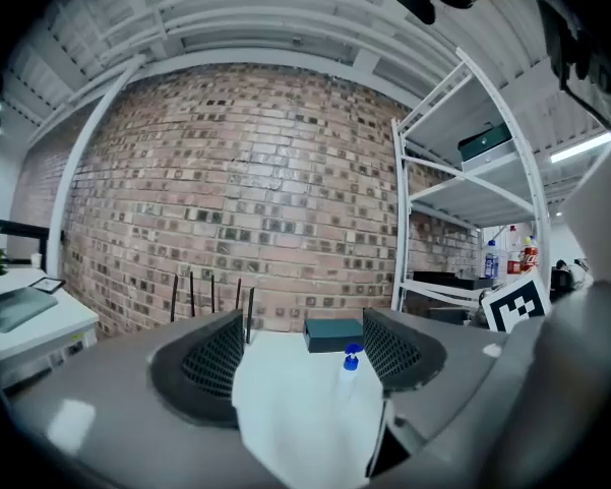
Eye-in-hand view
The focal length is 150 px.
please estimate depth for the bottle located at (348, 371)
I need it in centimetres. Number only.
26.0
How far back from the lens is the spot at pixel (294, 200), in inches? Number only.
25.2
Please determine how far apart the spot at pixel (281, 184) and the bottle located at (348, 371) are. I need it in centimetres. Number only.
67.1
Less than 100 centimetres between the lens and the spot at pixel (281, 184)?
yes
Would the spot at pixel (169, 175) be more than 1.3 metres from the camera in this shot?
no
